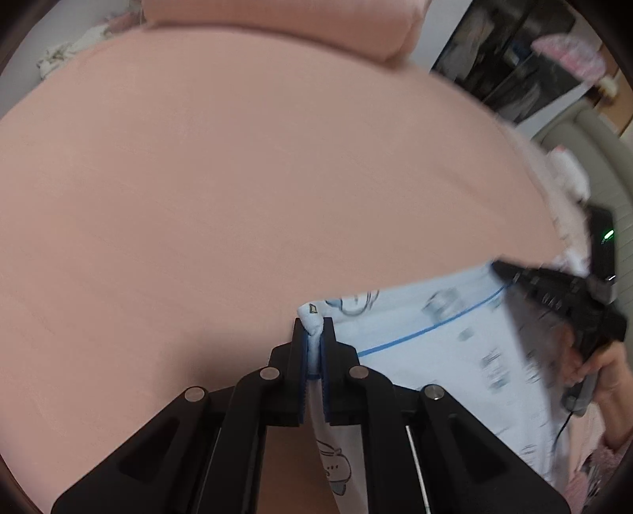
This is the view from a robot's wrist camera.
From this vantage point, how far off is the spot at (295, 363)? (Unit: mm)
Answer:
That's 86 mm.
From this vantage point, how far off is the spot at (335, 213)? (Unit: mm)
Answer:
That's 181 mm.
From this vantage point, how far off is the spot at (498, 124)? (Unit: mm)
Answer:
That's 740 mm.
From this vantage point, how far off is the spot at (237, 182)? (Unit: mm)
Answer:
That's 170 mm.
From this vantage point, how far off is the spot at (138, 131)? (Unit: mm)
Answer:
That's 171 mm.
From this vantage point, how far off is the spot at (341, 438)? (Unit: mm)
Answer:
That's 108 mm.
